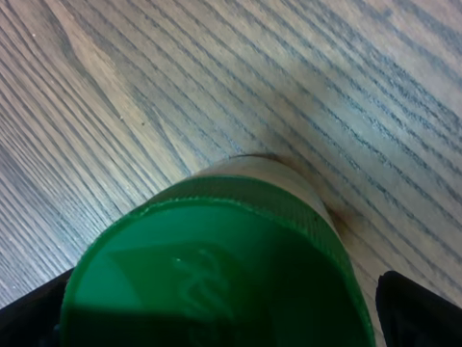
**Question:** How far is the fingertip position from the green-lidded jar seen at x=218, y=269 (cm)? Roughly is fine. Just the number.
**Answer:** 4

